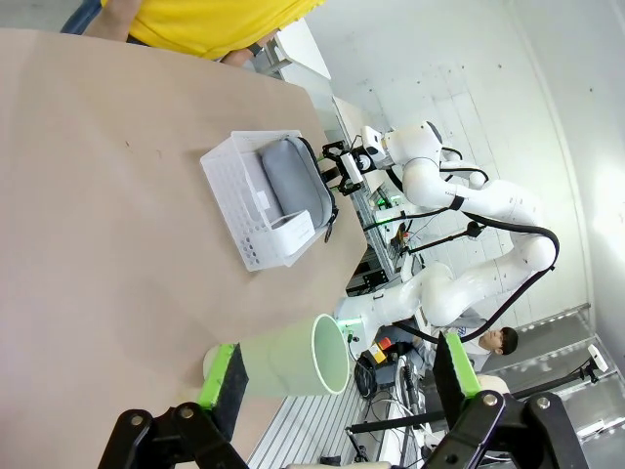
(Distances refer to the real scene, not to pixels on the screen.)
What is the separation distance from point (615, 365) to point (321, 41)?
4570mm

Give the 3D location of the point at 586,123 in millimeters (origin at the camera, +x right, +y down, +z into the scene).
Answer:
(2374, -1133, 2351)

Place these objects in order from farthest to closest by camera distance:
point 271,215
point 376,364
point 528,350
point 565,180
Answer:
point 528,350, point 565,180, point 376,364, point 271,215

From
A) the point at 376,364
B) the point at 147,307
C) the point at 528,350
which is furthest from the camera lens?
the point at 528,350

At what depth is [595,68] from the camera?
1915 millimetres

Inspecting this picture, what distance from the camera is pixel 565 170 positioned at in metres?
2.895

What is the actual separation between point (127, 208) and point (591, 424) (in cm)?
341.1

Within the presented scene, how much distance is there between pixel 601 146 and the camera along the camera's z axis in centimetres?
226.3

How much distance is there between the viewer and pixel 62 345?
0.810 ft

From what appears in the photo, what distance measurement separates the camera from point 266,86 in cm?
83.5

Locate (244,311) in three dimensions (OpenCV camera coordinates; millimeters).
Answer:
(-110, 89, 512)

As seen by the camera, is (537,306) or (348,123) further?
(537,306)

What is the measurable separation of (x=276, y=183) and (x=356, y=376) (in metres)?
0.773

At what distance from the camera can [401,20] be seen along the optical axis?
2958mm

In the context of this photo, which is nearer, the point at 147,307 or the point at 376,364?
the point at 147,307

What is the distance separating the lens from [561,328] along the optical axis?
11.212 ft

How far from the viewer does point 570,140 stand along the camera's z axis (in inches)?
106.93

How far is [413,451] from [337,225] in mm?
893

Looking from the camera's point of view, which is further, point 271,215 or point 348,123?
point 348,123

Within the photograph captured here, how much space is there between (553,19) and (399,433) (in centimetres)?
332.8

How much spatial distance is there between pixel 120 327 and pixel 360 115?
8.115ft

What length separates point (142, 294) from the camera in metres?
0.352

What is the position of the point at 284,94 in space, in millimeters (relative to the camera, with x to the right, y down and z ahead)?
(-96, -445, 932)
